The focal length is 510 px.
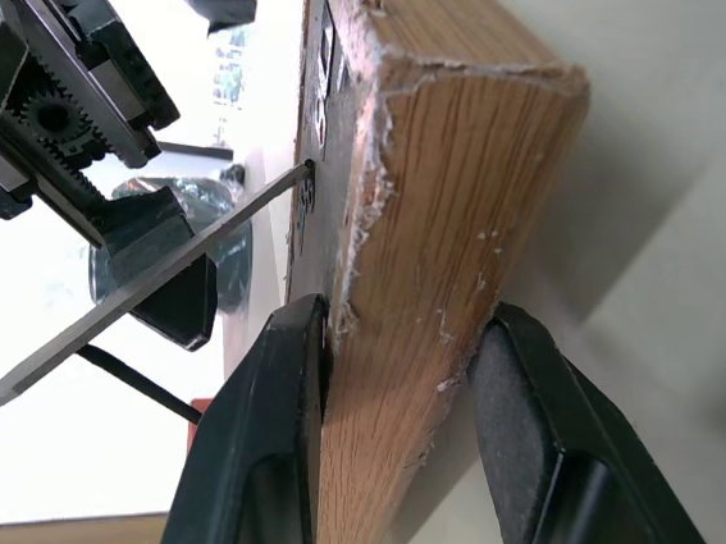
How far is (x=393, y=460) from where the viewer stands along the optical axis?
4.60 inches

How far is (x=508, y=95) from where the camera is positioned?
0.203 ft

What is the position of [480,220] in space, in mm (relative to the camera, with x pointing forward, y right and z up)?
(70, 16, 7)

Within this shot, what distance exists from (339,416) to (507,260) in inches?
1.75

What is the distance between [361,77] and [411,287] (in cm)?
3.0

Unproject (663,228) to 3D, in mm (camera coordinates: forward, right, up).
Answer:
(72, 43, 6)

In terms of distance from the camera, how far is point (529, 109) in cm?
6.3

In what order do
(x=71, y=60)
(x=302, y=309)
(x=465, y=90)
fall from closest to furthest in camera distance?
(x=465, y=90), (x=302, y=309), (x=71, y=60)

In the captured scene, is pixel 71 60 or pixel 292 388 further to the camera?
pixel 71 60

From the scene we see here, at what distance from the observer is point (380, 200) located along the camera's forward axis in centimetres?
6.6

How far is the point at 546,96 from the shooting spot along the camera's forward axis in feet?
0.21

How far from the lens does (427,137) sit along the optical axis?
0.206 ft

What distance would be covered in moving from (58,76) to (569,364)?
132 mm

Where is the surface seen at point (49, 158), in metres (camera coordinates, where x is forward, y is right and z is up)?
(0.136, -0.086, 0.031)

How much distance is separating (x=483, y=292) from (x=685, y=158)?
1.29 inches

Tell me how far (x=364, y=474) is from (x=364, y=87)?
92 millimetres

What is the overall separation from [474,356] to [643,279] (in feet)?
0.10

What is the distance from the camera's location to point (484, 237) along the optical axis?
7.2cm

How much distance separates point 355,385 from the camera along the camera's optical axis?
0.09m

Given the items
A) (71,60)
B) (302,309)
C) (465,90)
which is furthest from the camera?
(71,60)

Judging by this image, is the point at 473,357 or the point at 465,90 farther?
the point at 473,357

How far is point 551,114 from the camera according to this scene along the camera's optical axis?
0.06 meters

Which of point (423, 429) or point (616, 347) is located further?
point (423, 429)
